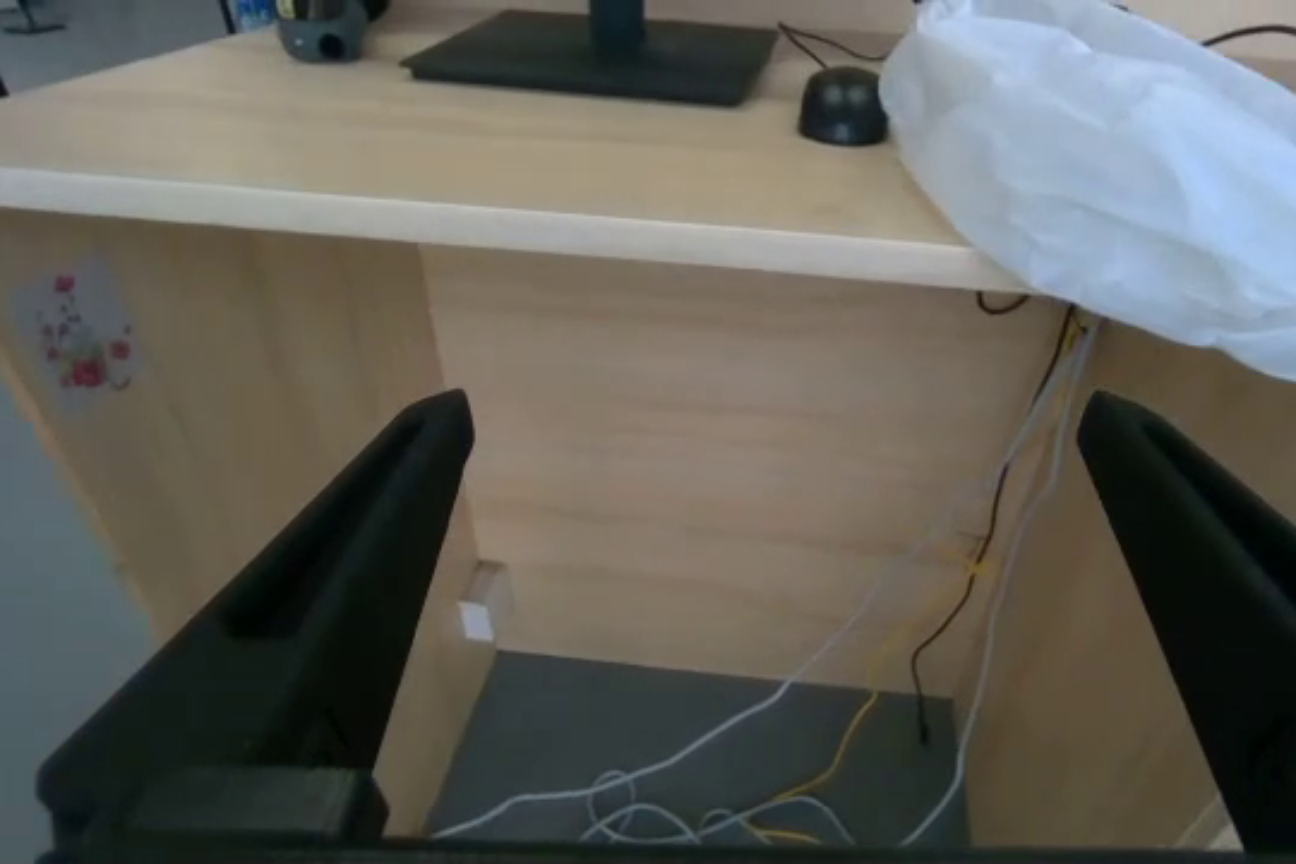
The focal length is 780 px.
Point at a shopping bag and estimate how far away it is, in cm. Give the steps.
Pixel: (1182, 166)
Edge pixels: (1142, 327), (1237, 66)
Size in the image = √((1237 − 1142)² + (327 − 66)²) = 278 px
Real size ≈ 9.7 cm
Distance from the camera = focal length × real size ÷ size in the image = 780 × 9.7 ÷ 278 = 27.2 cm
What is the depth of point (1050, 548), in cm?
87.2
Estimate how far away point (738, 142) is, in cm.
42.7
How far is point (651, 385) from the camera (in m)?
0.92
